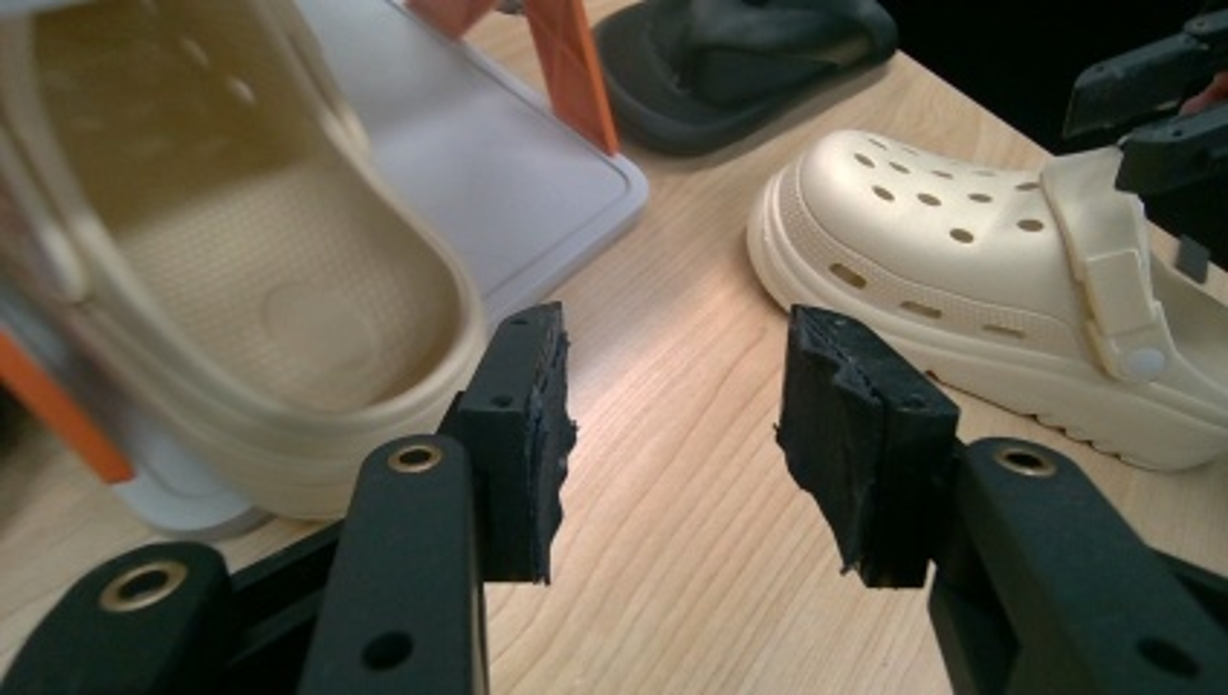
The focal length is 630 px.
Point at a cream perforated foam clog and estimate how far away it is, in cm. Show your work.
Location: (247, 273)
Edge pixels: (87, 347), (338, 90)
Span in the image = √((338 - 87)² + (347 - 90)²) = 359 px
Real span ≈ 9.8 cm
Depth = focal length × real span / span in the image = 630 × 9.8 / 359 = 17.2 cm
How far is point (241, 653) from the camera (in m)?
0.061
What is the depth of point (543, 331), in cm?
9.8
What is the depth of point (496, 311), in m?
0.246
